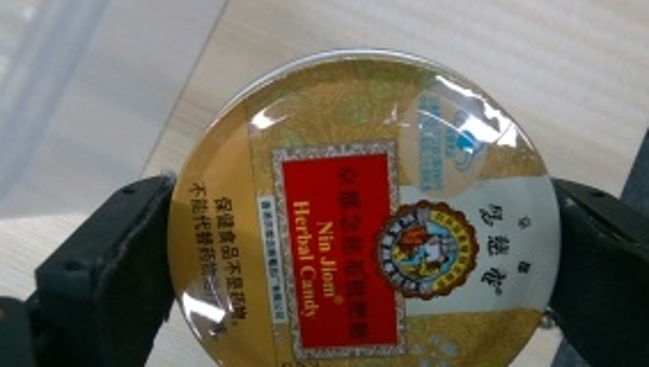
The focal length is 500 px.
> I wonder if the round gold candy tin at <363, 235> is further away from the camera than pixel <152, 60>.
Nope.
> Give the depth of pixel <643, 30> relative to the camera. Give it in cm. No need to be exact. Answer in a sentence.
The range from the camera to pixel <643, 30> is 21 centimeters.
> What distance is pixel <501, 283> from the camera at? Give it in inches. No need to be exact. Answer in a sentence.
Pixel <501, 283> is at a depth of 3 inches.
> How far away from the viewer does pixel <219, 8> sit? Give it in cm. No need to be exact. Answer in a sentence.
Pixel <219, 8> is at a depth of 21 centimeters.
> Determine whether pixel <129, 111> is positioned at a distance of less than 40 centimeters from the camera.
Yep.
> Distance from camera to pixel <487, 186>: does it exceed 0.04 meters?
Yep.
